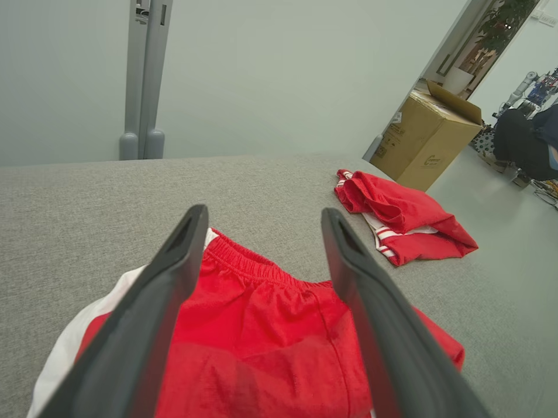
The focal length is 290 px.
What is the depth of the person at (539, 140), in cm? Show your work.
Real span ≈ 45.0 cm
Endpoints: (538, 180), (540, 111)
Apparent span = √((540 - 538)² + (180 - 111)²) = 69 px
Distance from the camera = focal length · real span / apparent span = 290 · 45.0 / 69 = 189.1 cm
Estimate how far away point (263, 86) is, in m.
0.670
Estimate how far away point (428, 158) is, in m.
1.055
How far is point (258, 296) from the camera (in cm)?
20.8
